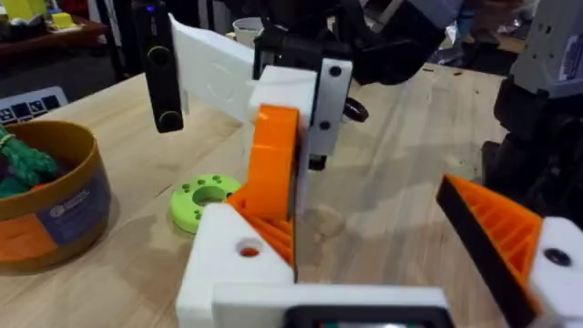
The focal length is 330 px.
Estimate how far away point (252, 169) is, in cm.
14.9
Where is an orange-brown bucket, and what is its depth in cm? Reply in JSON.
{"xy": [53, 217], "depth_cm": 29.5}
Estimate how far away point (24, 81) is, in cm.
281.4
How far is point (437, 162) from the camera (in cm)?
51.1
